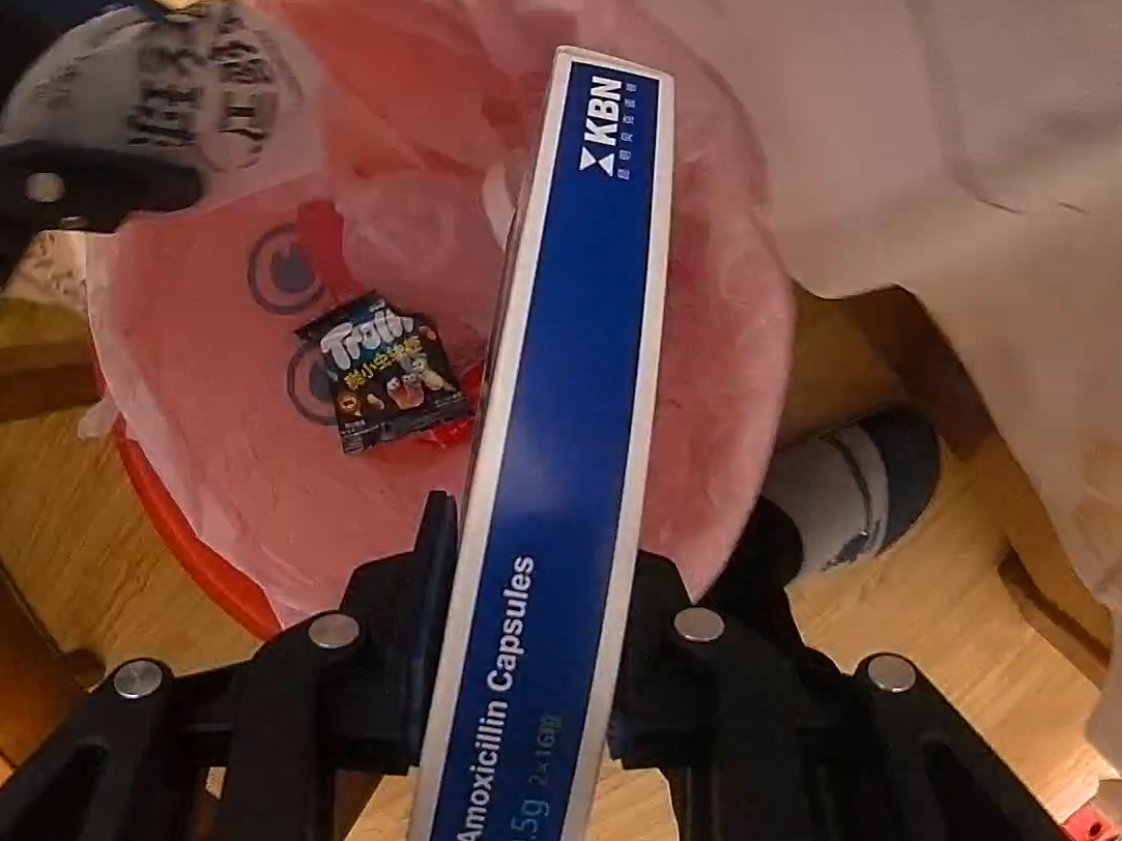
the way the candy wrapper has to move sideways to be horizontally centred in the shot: right.
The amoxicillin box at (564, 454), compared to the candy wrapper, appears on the right side in the image.
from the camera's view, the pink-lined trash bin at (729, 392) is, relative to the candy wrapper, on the right.
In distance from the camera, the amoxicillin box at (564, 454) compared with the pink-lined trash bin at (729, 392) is closer.
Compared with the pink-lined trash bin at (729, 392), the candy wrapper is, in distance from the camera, farther.
